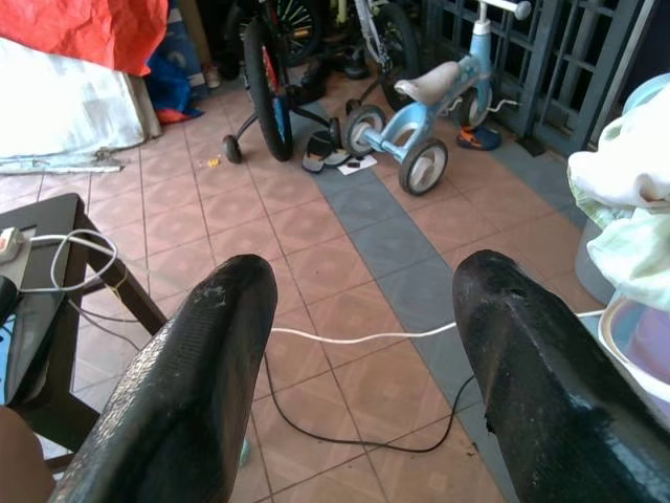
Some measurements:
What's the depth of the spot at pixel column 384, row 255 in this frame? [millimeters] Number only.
1131
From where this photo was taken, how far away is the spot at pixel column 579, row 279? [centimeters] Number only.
101.1
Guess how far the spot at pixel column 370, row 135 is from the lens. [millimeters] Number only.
1311
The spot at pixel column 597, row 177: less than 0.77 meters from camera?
yes
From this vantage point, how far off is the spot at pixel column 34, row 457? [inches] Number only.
17.6
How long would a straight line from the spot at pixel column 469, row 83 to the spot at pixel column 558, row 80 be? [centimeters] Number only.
25.2
